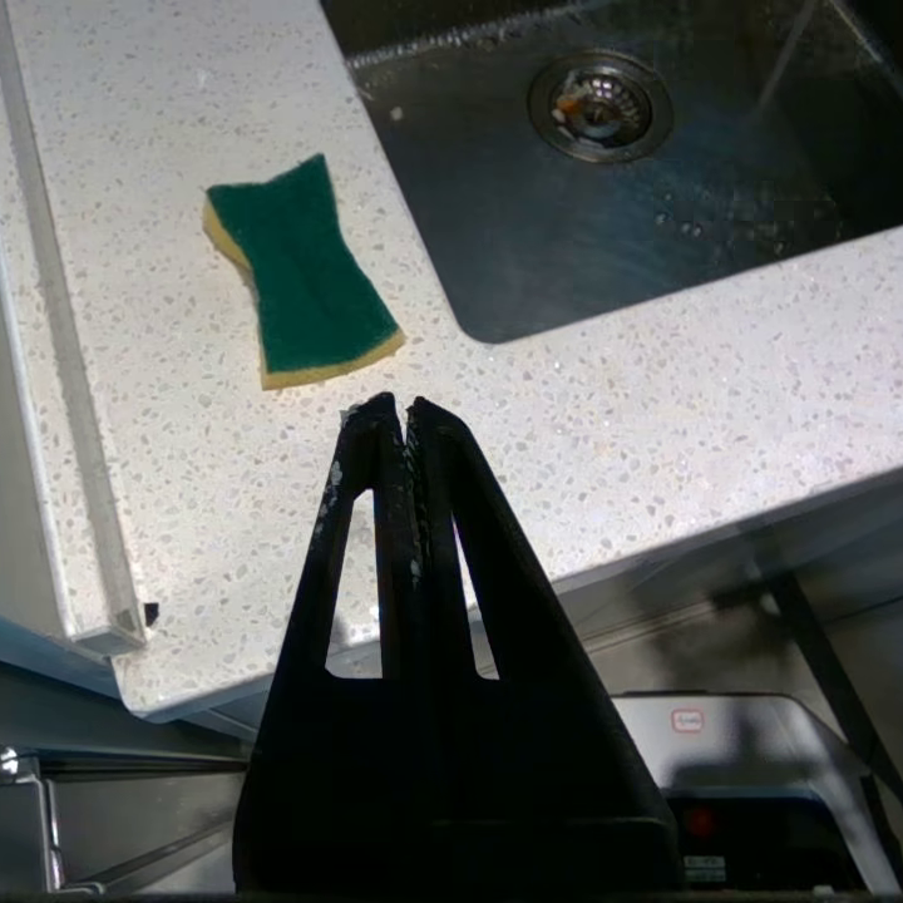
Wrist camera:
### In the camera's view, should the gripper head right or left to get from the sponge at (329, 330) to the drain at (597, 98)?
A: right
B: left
A

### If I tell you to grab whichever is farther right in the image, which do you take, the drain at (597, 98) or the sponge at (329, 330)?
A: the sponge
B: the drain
B

